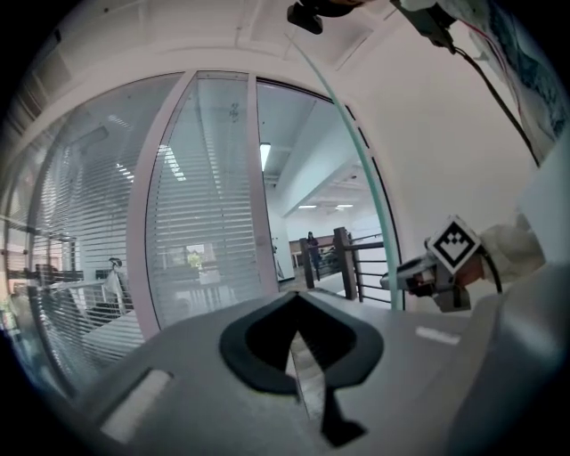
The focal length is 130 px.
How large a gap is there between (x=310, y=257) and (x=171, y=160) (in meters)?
3.058

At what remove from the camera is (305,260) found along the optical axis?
3.043 metres

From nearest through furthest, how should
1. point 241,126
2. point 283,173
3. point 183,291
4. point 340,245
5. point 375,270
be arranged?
point 183,291 < point 241,126 < point 375,270 < point 340,245 < point 283,173

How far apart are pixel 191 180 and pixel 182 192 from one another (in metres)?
0.054

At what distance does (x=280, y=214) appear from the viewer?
13.627 feet

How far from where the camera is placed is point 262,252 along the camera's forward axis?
1.348ft

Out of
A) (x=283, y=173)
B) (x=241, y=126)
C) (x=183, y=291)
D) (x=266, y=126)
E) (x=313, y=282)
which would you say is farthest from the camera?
(x=283, y=173)

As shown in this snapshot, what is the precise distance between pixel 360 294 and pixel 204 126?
87.27 inches

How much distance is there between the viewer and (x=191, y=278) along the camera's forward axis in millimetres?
325

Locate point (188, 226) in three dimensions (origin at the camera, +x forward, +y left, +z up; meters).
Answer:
(0.351, 0.309, -0.003)

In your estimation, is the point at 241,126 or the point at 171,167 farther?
the point at 241,126

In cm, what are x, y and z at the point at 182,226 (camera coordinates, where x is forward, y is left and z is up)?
(34.4, 32.8, -0.3)

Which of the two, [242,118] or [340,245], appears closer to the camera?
[242,118]

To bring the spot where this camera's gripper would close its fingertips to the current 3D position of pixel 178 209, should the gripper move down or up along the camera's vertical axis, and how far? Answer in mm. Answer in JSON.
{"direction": "up", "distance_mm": 103}

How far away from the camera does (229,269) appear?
1.227 ft

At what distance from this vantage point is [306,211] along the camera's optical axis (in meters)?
4.202

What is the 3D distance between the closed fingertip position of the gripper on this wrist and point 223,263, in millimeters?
340

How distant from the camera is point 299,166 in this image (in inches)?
107.95

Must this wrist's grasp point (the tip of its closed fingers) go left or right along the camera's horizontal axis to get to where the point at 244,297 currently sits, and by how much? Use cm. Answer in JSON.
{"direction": "left", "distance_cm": 14.7}

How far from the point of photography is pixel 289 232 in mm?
3932

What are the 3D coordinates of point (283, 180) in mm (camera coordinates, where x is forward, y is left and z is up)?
(3640, 168, 1272)

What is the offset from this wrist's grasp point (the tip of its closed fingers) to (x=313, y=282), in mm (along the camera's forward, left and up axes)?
(2740, -518, -1237)

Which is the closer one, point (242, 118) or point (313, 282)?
point (242, 118)

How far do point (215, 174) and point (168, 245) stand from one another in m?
0.278

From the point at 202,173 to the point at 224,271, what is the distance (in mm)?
337

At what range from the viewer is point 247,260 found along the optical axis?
399 millimetres

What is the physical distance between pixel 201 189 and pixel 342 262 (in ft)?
6.171
